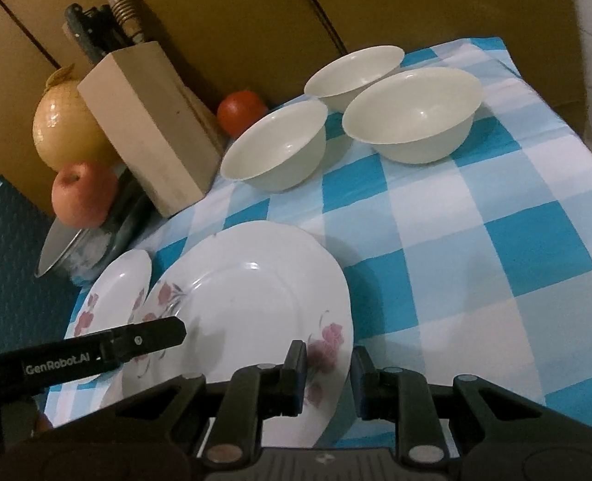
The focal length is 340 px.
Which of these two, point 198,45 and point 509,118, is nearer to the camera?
point 509,118

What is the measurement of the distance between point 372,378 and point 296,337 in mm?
72

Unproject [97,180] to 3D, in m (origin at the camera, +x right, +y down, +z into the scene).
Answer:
(-0.218, -0.070, 0.332)

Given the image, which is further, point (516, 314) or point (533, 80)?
point (533, 80)

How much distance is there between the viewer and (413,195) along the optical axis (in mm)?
235

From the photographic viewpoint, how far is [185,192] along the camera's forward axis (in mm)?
402

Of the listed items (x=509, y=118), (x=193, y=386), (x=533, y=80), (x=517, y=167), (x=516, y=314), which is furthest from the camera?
(x=533, y=80)

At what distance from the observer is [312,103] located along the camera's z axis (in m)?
0.322

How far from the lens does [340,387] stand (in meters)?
0.128

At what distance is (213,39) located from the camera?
0.413m

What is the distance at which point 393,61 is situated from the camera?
32.8cm

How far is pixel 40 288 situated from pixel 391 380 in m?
0.908

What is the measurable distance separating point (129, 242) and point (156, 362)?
295 mm

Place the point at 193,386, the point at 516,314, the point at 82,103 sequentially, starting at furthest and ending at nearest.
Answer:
the point at 82,103, the point at 516,314, the point at 193,386

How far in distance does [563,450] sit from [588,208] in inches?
7.09

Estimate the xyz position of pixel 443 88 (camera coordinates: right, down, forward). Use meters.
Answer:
(0.123, -0.135, 0.258)

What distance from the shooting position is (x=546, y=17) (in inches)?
12.68

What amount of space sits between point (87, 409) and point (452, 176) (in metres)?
0.407

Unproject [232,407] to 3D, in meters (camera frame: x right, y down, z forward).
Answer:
(-0.015, 0.038, 0.072)

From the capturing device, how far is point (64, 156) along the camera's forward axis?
376 mm

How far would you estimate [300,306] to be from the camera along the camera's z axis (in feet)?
0.570

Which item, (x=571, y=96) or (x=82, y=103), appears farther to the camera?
(x=571, y=96)

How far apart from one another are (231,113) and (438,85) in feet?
0.880
